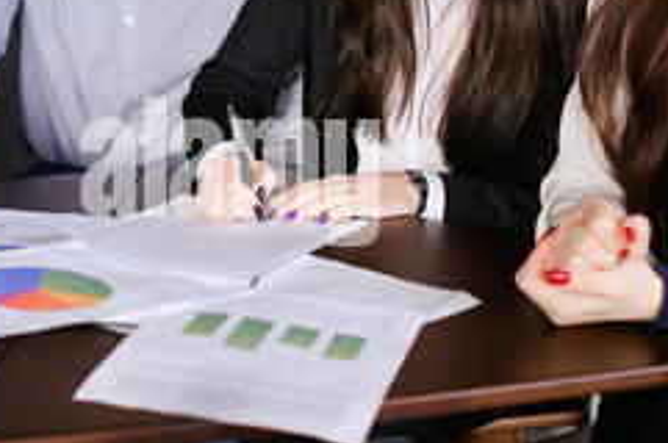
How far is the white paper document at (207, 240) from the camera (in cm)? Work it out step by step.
Edges: (84, 240), (362, 223)
Actual size ~ 30.5 cm
Apparent size = sqrt((362 - 84)**2 + (240 - 223)**2) = 279 px
Focal length ~ 1350 px
Depth = focal length * actual size / apparent size = 1350 * 30.5 / 279 = 147.6 cm
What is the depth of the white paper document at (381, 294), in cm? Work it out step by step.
Edges: (277, 270), (472, 308)
Actual size ~ 19.9 cm
Apparent size = sqrt((472 - 277)**2 + (308 - 270)**2) = 199 px
Depth = focal length * actual size / apparent size = 1350 * 19.9 / 199 = 135.0 cm
